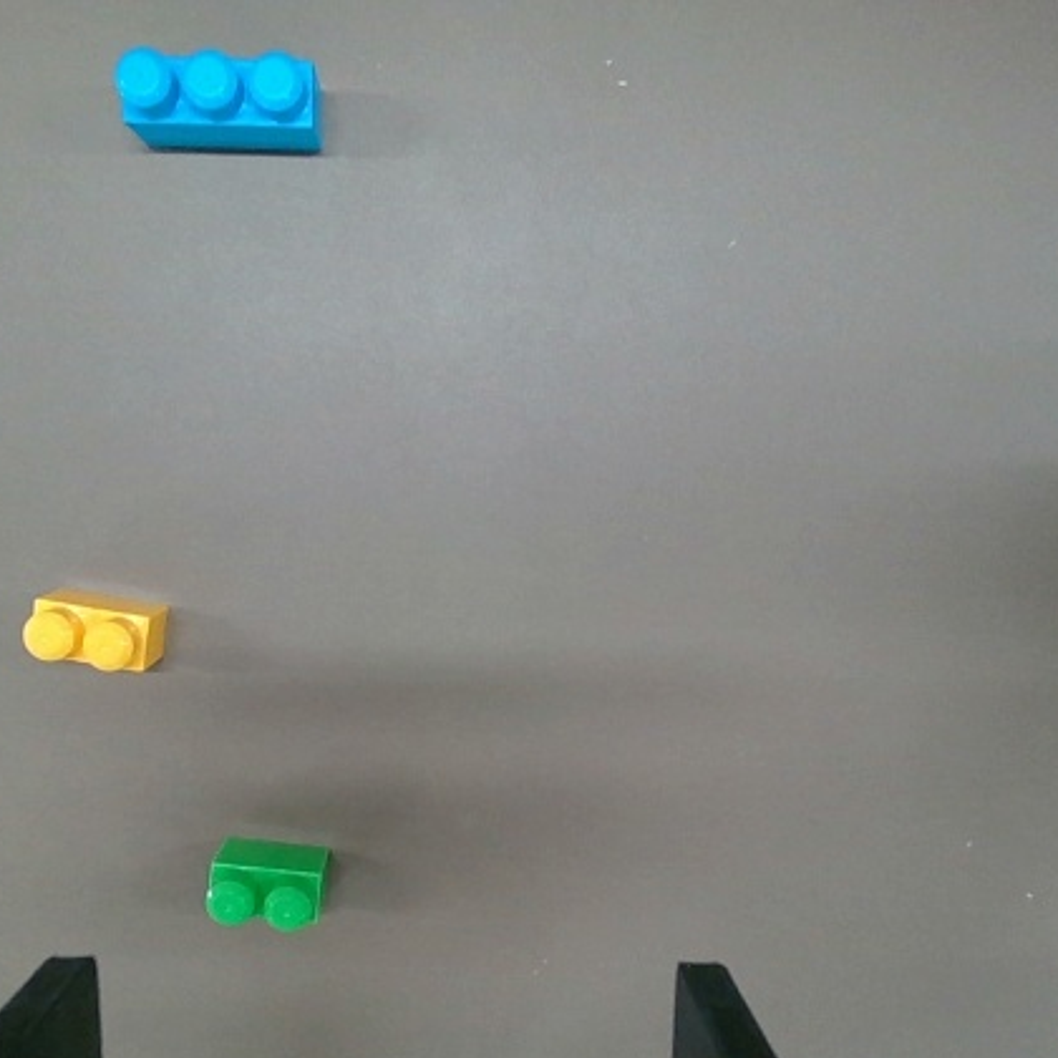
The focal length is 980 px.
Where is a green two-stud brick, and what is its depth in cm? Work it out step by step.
Location: (270, 880)
Opposite edges: (209, 878), (324, 891)
Span in the image = sqrt((324 - 209)**2 + (891 - 878)**2) = 116 px
True span ~ 6.4 cm
Depth = focal length * true span / span in the image = 980 * 6.4 / 116 = 54.1 cm
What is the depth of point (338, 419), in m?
0.543
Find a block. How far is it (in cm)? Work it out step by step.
Location: (202, 102)
Opposite edges: (121, 99), (320, 103)
Span in the image = sqrt((320 - 121)**2 + (103 - 99)**2) = 199 px
True span ~ 9.5 cm
Depth = focal length * true span / span in the image = 980 * 9.5 / 199 = 46.8 cm
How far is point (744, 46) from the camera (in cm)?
51.3
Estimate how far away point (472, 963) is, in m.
0.600
